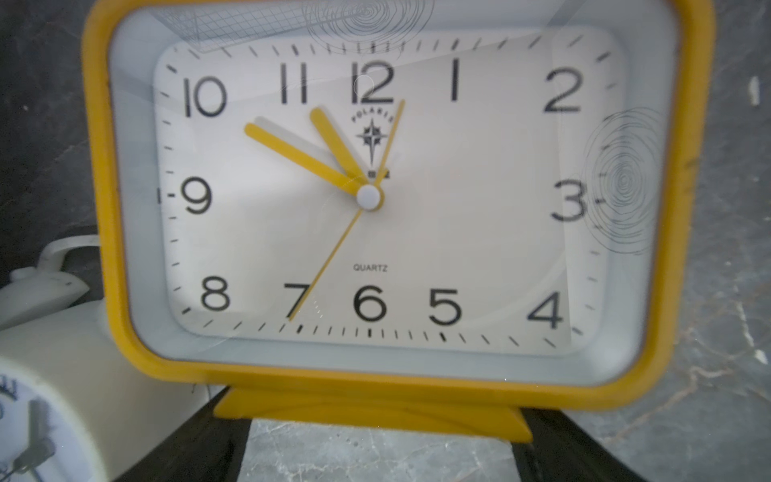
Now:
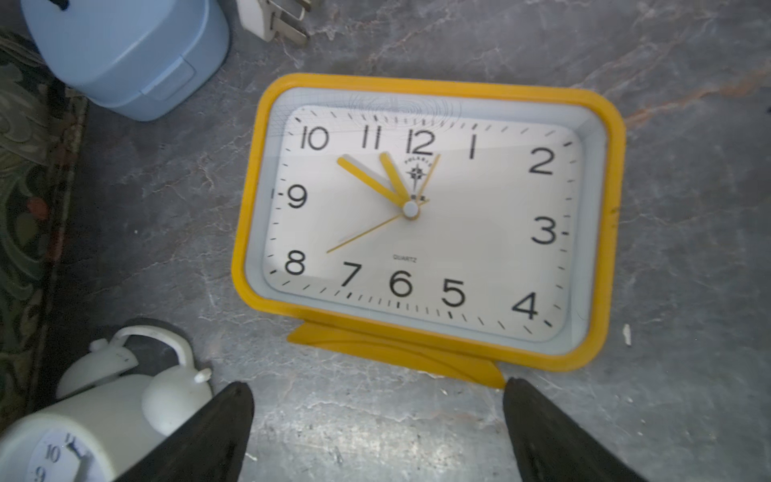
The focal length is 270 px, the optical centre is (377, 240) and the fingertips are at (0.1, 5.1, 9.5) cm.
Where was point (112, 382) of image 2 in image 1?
[55, 312]
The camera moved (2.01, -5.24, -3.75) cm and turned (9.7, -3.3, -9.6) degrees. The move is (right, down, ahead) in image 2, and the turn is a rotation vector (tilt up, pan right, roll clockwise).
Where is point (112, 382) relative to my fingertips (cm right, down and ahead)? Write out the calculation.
Same point in image 1: (55, 312)
Lens distortion: small
Corrected for the turn = (55, 312) rotated by (-9.7, 3.3, 9.6) degrees = (67, 303)
Disparity in y = 303 − 382 = -79 px
Pixels from centre = 303 − 240 = 63 px
Depth = (focal length × move down − pixels from centre × move ahead) / disparity = (270 × (-5.24) − 63 × (-3.75)) / (-79) = (-1414.8 − (-236.25)) / (-79) = -1178.55 / (-79) = 14.9 cm
Right of the camera ≈ -14.7 cm
Down from the camera ≈ 7.3 cm
Offset = (right, down, depth) − fingertips = (-14.7, 7.3, 14.9) − (0.1, 5.1, 9.5) = (-14.8, 2.2, 5.4) cm
Between the fingers? no
